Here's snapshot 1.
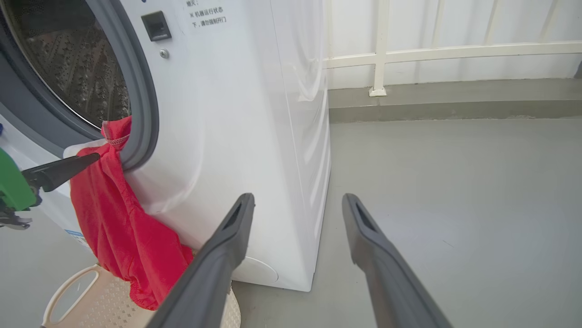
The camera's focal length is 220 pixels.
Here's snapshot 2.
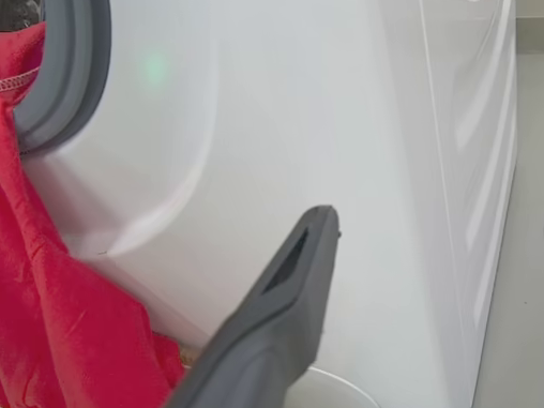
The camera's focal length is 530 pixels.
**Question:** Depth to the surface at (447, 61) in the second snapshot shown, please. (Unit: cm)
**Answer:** Around 28.1 centimetres.

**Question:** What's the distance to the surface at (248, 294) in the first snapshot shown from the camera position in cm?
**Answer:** Around 46.5 centimetres.

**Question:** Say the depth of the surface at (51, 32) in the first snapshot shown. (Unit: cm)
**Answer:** Around 42.5 centimetres.

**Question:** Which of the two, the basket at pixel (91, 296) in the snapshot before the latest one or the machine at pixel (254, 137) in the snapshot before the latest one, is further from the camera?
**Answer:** The basket.

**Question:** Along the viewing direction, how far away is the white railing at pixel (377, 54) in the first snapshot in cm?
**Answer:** Around 93.4 centimetres.

